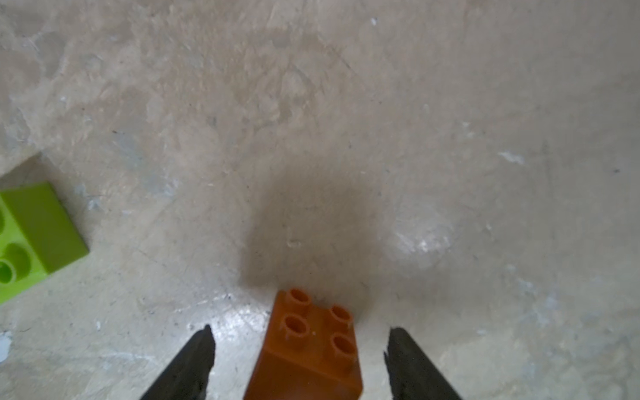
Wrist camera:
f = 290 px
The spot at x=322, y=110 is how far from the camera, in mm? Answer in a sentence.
The spot at x=322, y=110 has a depth from the camera of 102 mm.
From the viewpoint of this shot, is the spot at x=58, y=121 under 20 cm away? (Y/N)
Y
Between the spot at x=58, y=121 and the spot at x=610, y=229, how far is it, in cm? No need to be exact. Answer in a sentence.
The estimated distance from the spot at x=58, y=121 to the spot at x=610, y=229 is 21 cm.
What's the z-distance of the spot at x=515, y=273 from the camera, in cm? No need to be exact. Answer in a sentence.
The distance from the camera to the spot at x=515, y=273 is 11 cm.
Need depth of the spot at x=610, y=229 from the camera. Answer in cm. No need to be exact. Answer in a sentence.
The depth of the spot at x=610, y=229 is 11 cm.
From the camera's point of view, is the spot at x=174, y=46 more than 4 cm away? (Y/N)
Y
